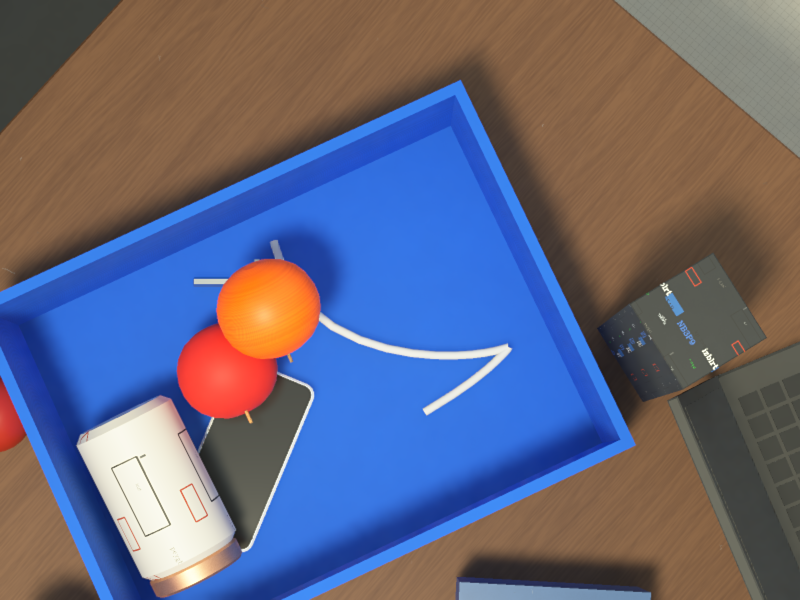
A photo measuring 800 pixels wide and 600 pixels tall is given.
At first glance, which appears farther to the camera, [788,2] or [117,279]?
[788,2]

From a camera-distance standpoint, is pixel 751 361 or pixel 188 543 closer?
pixel 188 543

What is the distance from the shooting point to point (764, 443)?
1.399m

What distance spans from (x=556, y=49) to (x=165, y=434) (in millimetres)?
447

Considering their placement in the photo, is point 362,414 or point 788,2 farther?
point 788,2

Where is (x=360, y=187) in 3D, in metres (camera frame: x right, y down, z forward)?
(-0.032, -0.091, 1.430)

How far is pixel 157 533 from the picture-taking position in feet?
4.317

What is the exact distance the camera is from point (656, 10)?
2126mm

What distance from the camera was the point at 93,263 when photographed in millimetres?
1313

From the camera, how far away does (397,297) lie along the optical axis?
142.1 cm

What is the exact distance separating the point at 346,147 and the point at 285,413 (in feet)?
0.738

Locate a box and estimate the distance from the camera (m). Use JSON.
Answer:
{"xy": [681, 330], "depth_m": 1.218}

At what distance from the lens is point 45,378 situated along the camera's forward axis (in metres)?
1.414

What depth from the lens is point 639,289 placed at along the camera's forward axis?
1.425m

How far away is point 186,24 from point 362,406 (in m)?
0.344

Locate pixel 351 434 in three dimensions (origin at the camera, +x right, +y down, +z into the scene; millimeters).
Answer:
(-39, 107, 1410)

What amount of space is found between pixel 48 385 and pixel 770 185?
1.981 ft

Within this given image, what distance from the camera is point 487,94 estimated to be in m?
1.441
